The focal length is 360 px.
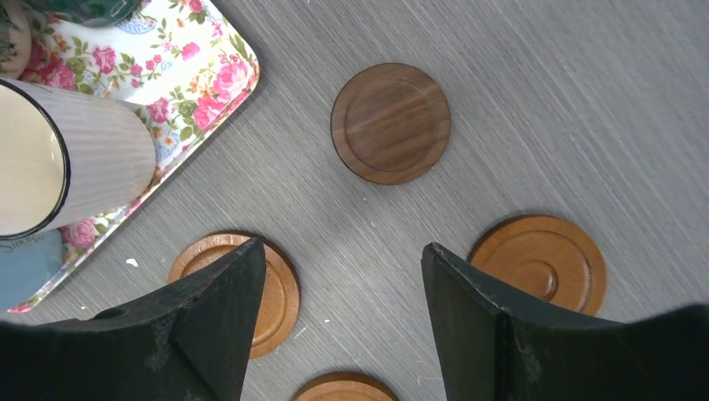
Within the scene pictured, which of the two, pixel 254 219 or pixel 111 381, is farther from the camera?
pixel 254 219

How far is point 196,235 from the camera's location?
0.295m

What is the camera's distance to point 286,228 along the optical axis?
0.292 metres

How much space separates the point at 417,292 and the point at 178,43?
0.268m

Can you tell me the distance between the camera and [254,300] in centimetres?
13.2

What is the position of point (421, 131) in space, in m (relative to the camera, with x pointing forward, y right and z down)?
(0.270, 0.053, -0.055)

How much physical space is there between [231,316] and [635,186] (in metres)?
0.311

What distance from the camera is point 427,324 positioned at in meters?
0.300

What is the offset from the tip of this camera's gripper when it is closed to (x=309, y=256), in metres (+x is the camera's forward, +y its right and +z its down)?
(0.145, -0.030, 0.023)

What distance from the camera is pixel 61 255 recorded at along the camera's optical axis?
0.295m

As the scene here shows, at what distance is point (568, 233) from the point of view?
0.273 metres

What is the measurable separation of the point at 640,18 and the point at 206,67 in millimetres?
319

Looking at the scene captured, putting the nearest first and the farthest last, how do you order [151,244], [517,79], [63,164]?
[63,164] < [517,79] < [151,244]

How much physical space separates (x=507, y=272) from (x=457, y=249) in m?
0.042

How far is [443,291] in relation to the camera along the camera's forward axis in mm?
116

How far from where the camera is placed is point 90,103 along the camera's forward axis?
9.00 inches

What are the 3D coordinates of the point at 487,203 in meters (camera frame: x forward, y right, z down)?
(0.282, 0.107, -0.001)

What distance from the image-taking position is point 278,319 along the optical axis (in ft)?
0.961

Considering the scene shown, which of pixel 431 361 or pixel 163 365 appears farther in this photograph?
pixel 431 361

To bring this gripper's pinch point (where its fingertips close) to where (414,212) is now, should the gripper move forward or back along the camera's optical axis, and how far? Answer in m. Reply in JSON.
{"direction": "forward", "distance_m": 0.136}

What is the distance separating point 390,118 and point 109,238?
0.250 meters

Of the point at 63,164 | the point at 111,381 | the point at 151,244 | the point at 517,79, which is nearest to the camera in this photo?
the point at 111,381

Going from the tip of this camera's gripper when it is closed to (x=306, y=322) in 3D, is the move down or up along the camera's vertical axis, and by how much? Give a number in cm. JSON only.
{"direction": "down", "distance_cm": 8.0}

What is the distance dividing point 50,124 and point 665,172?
40.7cm

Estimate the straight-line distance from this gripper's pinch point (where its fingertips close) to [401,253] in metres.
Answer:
0.150

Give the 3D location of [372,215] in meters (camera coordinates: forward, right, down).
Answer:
(0.287, 0.018, 0.008)

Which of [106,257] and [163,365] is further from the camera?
[106,257]
